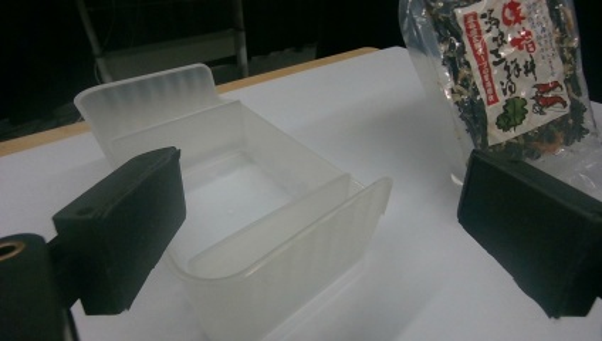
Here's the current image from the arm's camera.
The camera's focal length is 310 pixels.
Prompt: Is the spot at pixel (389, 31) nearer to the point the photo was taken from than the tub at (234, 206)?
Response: Nope.

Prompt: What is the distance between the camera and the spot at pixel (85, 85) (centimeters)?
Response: 180.9 centimeters.

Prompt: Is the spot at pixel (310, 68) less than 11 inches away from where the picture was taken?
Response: Nope.

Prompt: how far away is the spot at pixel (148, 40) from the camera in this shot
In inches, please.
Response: 68.5 inches.

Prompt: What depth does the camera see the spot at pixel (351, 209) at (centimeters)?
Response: 15.9 centimeters.

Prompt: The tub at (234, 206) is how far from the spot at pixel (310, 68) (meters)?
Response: 0.414 meters.

